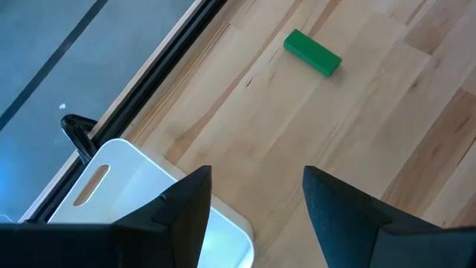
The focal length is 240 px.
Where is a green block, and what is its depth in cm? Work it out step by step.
Location: (303, 47)
Edge pixels: (288, 37), (335, 69)
Size in pixels = sqrt((335 - 288)^2 + (69 - 37)^2) = 57 px
Real size ≈ 7.5 cm
Depth = focal length * real size / size in pixels = 240 * 7.5 / 57 = 31.6 cm
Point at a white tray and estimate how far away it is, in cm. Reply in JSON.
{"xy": [136, 179], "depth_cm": 32.7}
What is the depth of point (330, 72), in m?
0.302
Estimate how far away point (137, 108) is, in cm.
34.6
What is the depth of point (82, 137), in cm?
32.3
